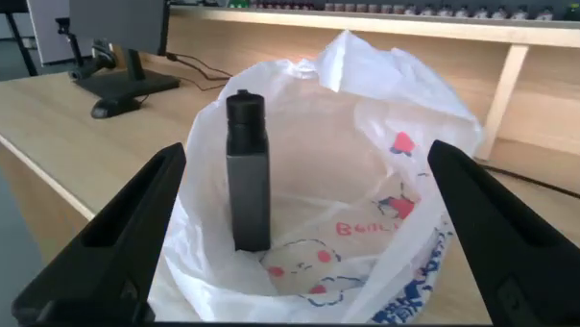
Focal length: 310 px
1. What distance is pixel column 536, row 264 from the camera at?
approximately 7.2 cm
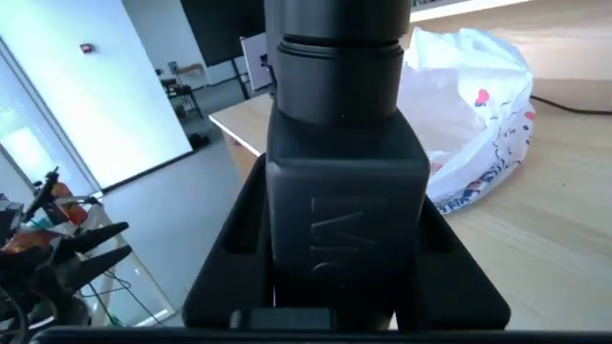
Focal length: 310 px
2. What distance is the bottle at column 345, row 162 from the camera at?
approximately 6.5 cm
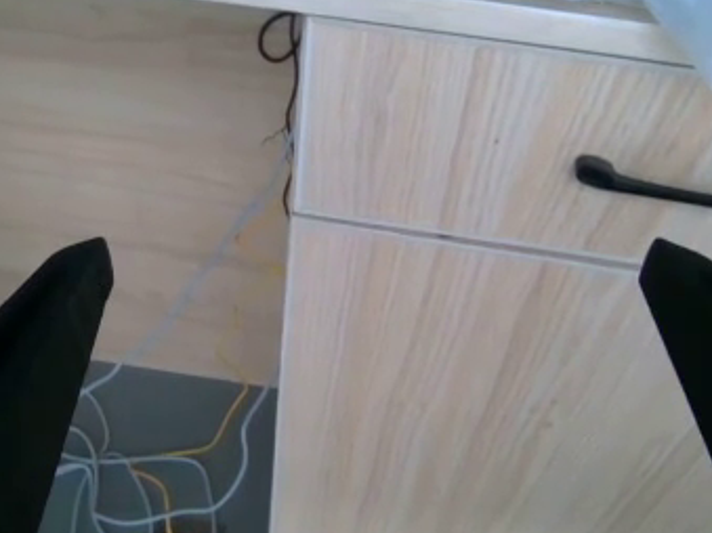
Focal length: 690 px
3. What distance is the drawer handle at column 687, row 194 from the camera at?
approximately 38.1 cm
